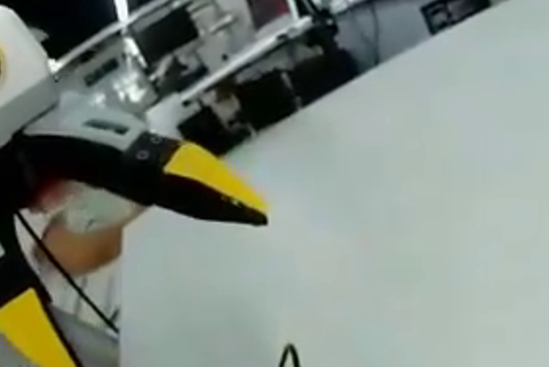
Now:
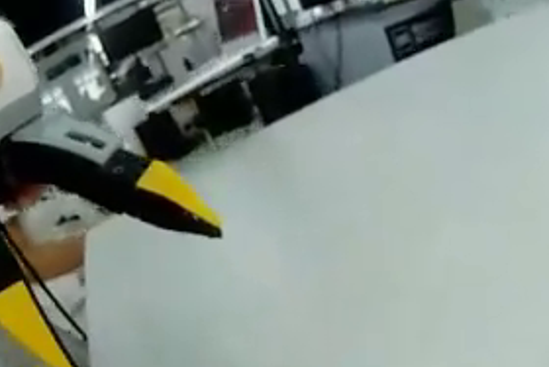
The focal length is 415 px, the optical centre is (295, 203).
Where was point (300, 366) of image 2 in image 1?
[348, 360]
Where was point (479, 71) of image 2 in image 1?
[521, 39]
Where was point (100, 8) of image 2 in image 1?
[133, 12]
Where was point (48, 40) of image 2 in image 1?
[83, 46]
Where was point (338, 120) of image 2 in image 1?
[380, 98]
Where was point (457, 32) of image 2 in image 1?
[491, 4]
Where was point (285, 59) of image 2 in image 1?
[321, 41]
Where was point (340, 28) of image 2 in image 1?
[375, 11]
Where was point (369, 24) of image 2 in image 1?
[404, 5]
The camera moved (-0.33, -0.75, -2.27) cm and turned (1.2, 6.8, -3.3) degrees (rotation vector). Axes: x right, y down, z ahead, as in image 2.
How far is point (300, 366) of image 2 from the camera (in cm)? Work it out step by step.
In image 1: (348, 360)
Lens distortion: too large to triangulate
Estimated depth ≈ 21.0 cm
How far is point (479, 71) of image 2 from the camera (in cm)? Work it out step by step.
In image 1: (521, 39)
Lens distortion: too large to triangulate
Estimated depth ≈ 53.4 cm
